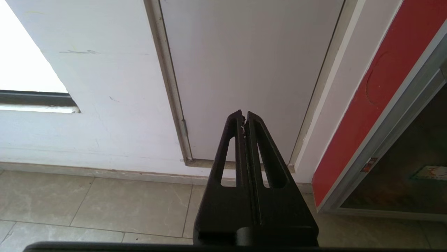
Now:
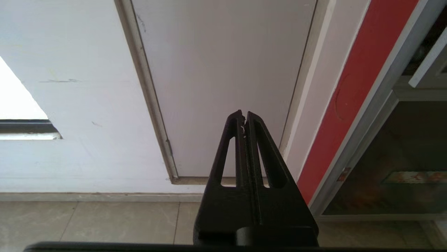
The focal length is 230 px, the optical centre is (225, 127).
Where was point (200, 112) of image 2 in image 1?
[218, 92]
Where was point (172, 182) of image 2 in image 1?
[186, 164]
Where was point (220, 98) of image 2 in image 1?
[240, 77]
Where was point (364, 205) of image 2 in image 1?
[387, 201]
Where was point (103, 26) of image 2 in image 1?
out of view
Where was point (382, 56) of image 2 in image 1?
[432, 28]
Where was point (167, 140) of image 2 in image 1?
[182, 119]
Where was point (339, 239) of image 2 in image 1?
[356, 234]
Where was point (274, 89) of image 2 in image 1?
[298, 69]
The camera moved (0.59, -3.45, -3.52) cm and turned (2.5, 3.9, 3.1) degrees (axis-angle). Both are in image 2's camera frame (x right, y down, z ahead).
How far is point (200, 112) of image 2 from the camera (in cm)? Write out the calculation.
Match in image 1: (218, 92)
Lens distortion: small
With the camera's turn undone = (218, 92) rotated by (-2.5, -3.9, -3.1) degrees = (201, 103)
Parallax in y = 103 - 112 = -9 px, too small to triangulate
Estimated depth ~ 91.2 cm
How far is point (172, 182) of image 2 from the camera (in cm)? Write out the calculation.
Match in image 1: (186, 164)
Lens distortion: small
With the camera's turn undone = (186, 164) rotated by (-2.5, -3.9, -3.1) degrees = (172, 177)
Parallax in y = 177 - 182 = -5 px, too small to triangulate
Estimated depth ~ 121.8 cm
